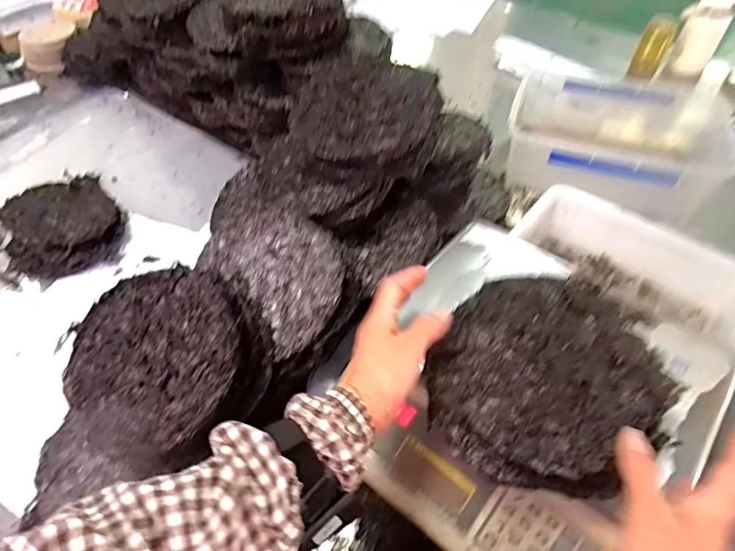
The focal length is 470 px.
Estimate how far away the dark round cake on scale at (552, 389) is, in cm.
41.3
